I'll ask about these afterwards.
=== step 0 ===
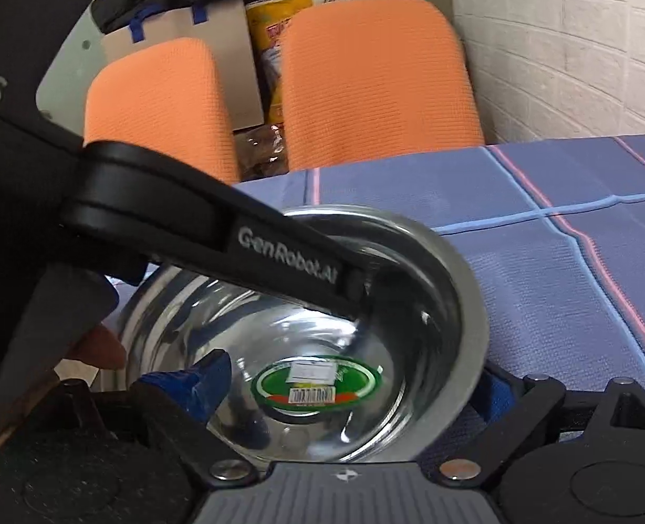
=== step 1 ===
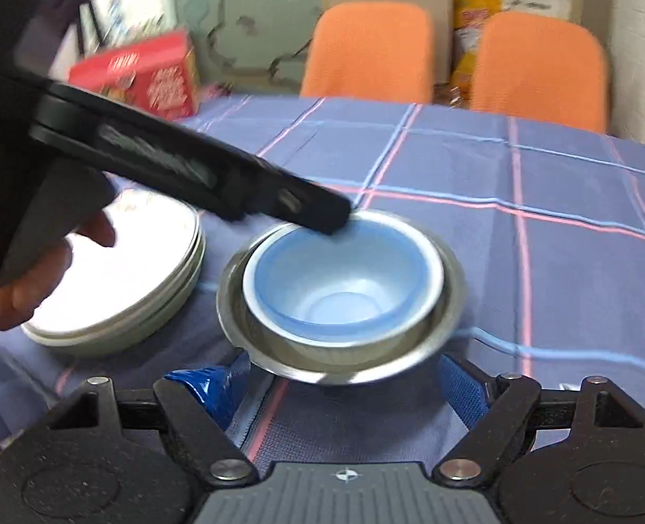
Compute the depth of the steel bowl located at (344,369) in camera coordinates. Approximately 0.182 meters.
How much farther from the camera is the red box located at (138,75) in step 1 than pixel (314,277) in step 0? 0.446 meters.
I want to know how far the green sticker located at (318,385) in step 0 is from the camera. Approximately 0.142 meters.
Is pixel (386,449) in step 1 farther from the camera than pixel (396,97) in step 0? No.
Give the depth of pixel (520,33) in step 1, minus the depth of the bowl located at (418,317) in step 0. 0.643 meters.
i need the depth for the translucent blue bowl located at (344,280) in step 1 Approximately 0.267 meters.
